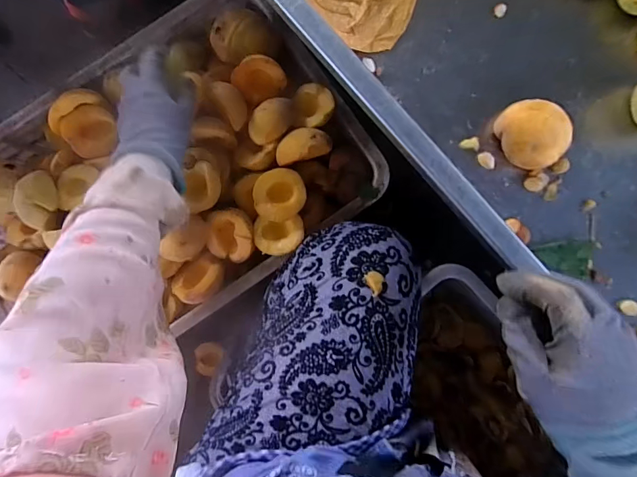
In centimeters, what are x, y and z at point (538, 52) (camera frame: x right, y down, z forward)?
(22.0, -18.9, 39.3)

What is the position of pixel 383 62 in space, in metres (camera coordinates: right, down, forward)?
(0.064, -0.175, 0.376)

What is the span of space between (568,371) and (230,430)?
0.301 metres

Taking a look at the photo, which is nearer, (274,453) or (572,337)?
(572,337)

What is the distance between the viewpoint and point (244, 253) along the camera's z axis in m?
0.489

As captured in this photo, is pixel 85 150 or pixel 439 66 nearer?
pixel 439 66

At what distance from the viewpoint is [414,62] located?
14.99 inches

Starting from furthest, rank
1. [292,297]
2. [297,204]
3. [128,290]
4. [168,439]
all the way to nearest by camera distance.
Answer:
[297,204]
[292,297]
[128,290]
[168,439]

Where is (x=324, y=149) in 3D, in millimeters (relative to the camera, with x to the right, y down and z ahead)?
(6, -110, 470)

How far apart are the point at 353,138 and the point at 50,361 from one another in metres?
0.403

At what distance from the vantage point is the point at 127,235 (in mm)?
309

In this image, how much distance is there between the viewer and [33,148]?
550 mm

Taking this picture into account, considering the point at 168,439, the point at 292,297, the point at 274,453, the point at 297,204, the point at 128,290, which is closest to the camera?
the point at 168,439

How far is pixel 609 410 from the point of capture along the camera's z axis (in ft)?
0.832

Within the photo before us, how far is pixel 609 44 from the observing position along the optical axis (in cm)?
40.6

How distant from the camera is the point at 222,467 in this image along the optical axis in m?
0.361

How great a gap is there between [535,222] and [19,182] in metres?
0.571

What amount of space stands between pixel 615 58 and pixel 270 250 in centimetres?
41.9

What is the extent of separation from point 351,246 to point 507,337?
0.174m

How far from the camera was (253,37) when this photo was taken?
0.476m

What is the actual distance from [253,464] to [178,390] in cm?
13.9

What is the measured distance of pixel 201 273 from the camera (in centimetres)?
50.1
